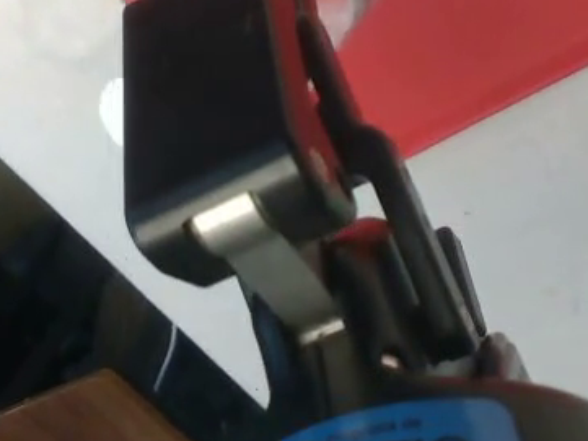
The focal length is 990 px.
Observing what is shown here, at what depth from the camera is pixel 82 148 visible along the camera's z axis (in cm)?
66.3

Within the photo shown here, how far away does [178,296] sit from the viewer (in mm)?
736

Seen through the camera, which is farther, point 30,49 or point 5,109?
point 5,109

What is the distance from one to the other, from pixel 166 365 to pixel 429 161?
94.8cm

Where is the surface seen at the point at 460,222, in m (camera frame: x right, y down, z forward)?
(0.094, 0.001, 0.570)

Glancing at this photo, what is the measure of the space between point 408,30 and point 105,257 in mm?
338

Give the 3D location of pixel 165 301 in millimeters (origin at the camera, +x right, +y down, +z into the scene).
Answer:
(-98, 62, 747)

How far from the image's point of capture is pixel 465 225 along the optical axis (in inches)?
22.46

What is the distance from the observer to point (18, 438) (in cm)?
113.1

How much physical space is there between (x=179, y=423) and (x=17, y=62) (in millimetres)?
457

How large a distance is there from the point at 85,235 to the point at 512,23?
1.244 ft

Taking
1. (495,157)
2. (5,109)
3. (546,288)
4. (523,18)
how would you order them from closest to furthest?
(523,18) → (495,157) → (546,288) → (5,109)

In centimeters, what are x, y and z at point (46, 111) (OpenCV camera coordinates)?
(-16.4, -7.3, 65.2)

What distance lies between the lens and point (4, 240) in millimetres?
1783

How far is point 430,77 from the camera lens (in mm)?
507

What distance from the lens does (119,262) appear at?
2.414 feet

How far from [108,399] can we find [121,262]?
0.28m

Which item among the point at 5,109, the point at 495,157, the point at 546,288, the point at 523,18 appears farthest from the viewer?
the point at 5,109

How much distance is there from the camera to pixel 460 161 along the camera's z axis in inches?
21.30

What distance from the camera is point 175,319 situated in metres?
0.76

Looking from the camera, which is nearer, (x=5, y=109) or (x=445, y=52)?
(x=445, y=52)

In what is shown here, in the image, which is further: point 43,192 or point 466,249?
point 43,192

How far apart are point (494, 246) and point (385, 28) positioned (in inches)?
5.86
